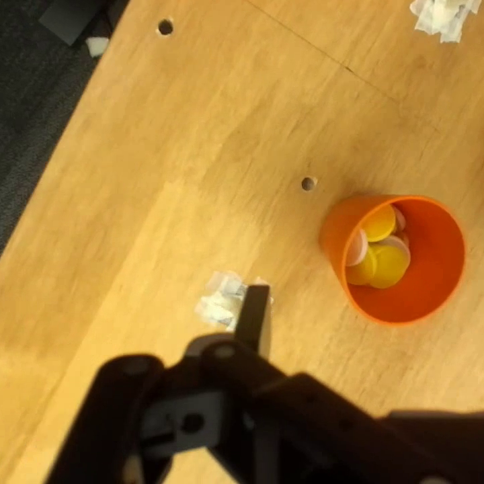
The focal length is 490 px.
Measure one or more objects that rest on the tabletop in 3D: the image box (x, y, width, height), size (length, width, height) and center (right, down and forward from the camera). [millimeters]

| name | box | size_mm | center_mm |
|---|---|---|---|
| orange cup | [320, 195, 145, 130] | [77, 74, 79] | [89, 4, 317] |

